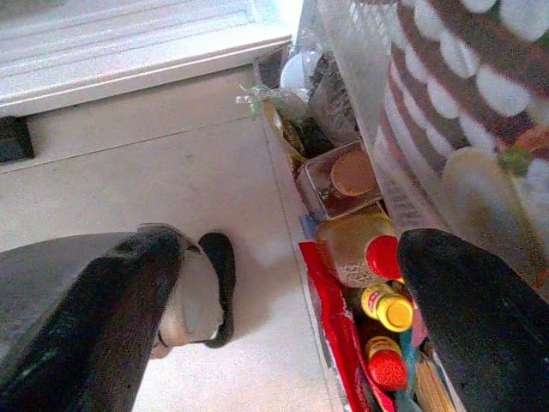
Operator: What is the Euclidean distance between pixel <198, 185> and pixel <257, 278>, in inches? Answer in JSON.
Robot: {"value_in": 7.9}
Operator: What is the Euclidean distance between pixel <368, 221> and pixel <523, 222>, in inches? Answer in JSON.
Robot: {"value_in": 10.0}
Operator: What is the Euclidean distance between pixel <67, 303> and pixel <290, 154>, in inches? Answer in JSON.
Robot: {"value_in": 14.4}
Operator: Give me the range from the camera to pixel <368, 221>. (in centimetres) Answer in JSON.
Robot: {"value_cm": 34.0}
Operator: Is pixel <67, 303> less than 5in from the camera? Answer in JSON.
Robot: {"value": true}
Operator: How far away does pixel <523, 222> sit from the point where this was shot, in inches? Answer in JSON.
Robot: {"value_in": 3.5}
